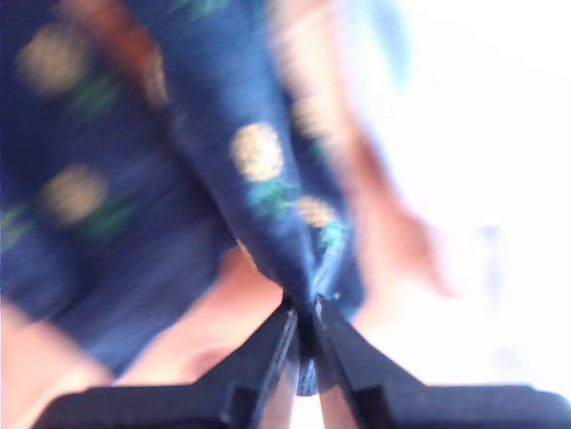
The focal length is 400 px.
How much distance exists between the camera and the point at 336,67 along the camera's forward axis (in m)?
0.175

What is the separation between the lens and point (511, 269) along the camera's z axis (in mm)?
262

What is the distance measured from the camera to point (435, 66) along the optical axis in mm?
193

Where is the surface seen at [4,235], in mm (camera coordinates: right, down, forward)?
(-87, 5, 123)

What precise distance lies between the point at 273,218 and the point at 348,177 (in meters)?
0.067

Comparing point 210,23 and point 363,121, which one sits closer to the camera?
point 210,23

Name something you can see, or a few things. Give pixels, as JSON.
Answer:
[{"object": "dark spotted sock", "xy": [258, 180]}]

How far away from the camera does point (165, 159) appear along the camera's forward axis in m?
0.144

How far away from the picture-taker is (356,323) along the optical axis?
0.682 ft

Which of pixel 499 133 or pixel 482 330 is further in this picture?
pixel 482 330

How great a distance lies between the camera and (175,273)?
0.153 meters

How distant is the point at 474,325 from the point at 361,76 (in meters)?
0.173

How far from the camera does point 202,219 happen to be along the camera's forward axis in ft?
0.456

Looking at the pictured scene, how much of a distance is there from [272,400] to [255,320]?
9.5 cm

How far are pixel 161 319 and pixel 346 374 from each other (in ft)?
0.318

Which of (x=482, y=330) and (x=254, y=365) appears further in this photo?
(x=482, y=330)

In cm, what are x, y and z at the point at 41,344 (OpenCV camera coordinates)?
(-8.6, 4.3, 13.9)

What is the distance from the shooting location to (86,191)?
137 mm
